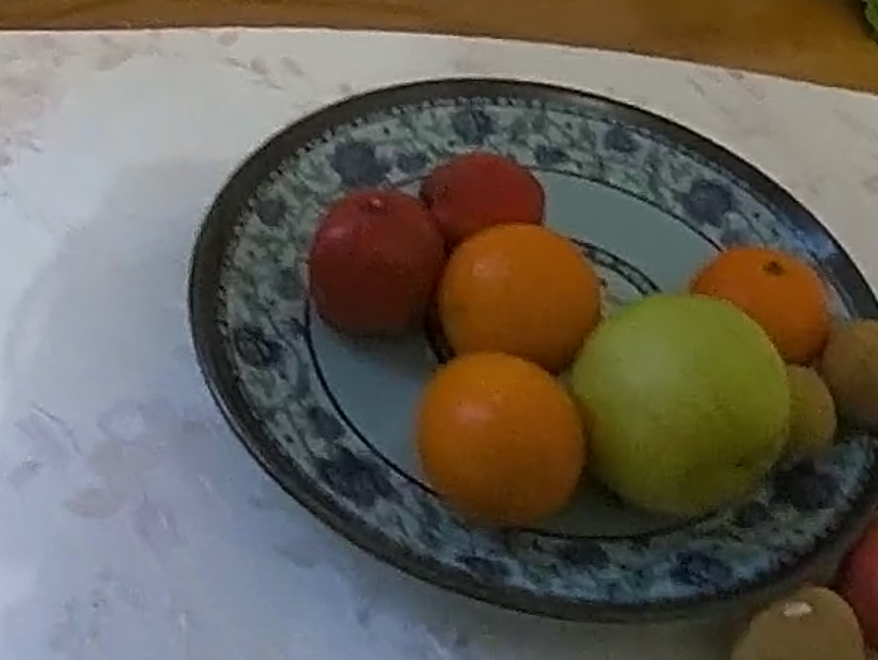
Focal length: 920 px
Operator: Where is the patterned plate near (652,195) relative to the kiwi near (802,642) in the image, left or right?
Robot: left
Operator: I need the image direction: is the large green apple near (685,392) up or down from the patterned plate near (652,195) in this shot?
Robot: down
Operator: To reach the patterned plate near (652,195), which is stationary, would the large green apple move closer to the camera or farther from the camera?
Robot: farther
